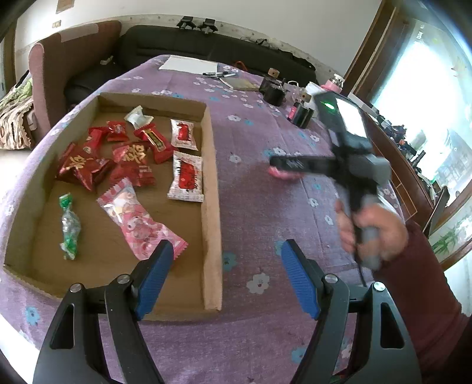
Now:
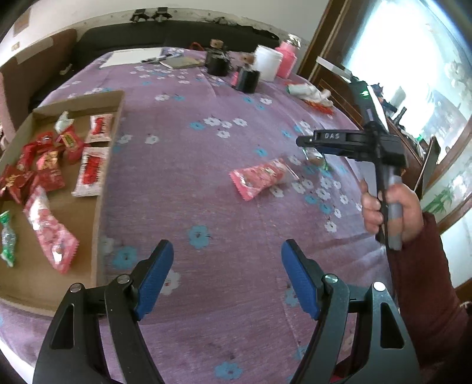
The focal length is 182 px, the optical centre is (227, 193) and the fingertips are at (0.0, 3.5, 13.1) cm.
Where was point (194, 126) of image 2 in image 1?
[267, 154]
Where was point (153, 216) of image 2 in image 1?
[247, 228]
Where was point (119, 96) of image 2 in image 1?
[203, 107]
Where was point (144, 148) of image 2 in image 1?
[229, 165]
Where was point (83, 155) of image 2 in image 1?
[173, 158]
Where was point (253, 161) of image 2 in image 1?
[313, 192]
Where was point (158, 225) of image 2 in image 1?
[251, 236]
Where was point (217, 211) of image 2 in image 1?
[293, 230]
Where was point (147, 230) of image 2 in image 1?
[243, 240]
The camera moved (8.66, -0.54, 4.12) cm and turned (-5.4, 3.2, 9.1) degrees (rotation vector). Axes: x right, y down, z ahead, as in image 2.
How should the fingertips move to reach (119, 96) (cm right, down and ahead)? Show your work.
In image 1: (203, 107)
Lens distortion: too large to triangulate
Depth: about 22.0 cm
Right of the camera: about -17.0 cm
Down from the camera: about -15.4 cm
Offset = (right, down, depth) - fingertips = (-17.0, -15.4, 22.0) - (0.0, 3.5, 13.1) = (-17.0, -18.9, 8.9) cm
If I closed now, would that point be between the fingertips? no
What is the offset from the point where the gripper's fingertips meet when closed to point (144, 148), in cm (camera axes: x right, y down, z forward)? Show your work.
In image 1: (229, 165)
Lens distortion: too large to triangulate
Depth: about 21.0 cm
Right of the camera: about -10.5 cm
Down from the camera: about -5.8 cm
Offset = (right, down, depth) - fingertips = (-10.5, -5.8, 21.0) - (0.0, 3.5, 13.1) = (-10.5, -9.3, 7.9) cm
If I closed now, would that point be between the fingertips? no
